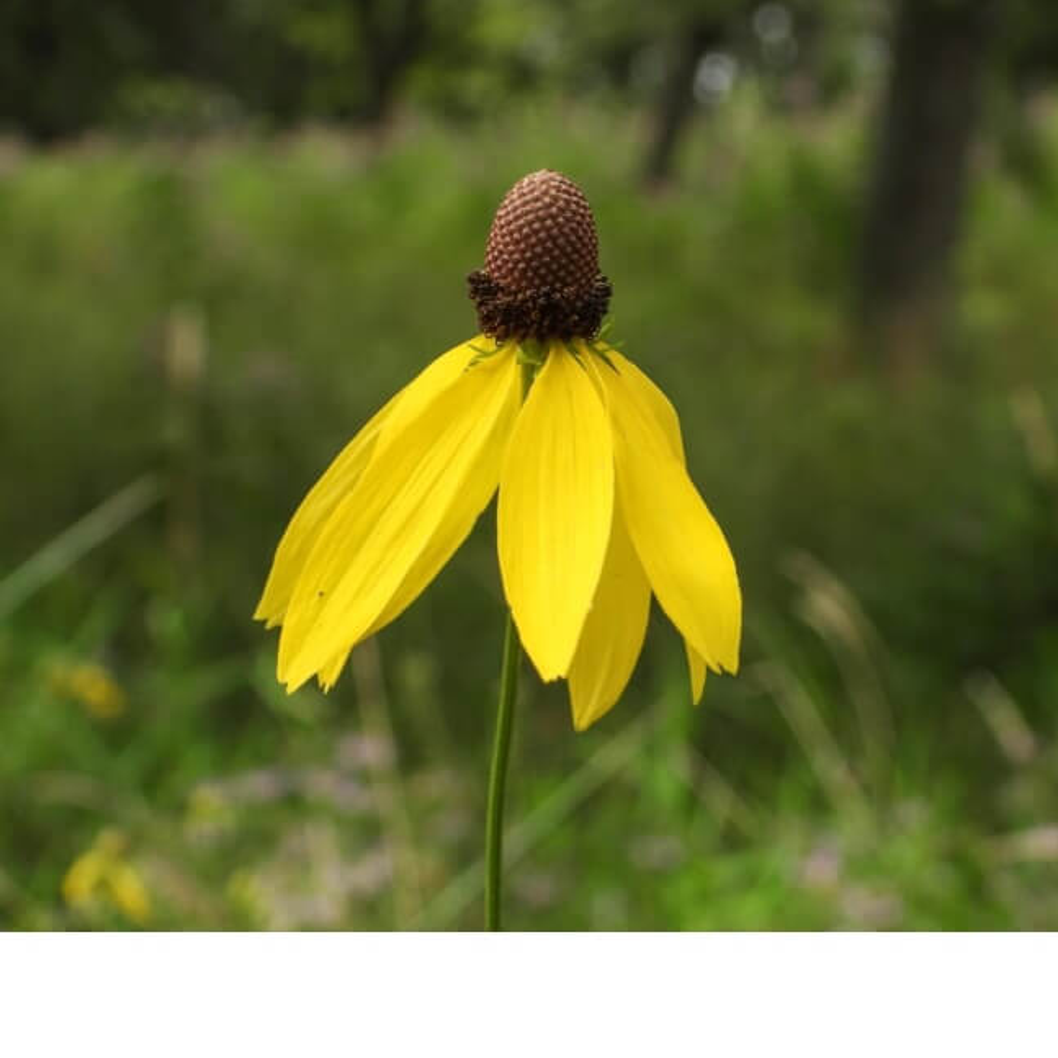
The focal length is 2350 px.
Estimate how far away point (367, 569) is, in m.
0.268
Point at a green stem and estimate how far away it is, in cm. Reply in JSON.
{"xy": [499, 749], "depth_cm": 24.4}
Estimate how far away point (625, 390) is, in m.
0.280
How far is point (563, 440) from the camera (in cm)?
27.0
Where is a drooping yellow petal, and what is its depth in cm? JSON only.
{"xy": [401, 512], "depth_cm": 27.4}
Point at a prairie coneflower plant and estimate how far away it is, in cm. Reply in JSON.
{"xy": [551, 493], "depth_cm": 26.9}
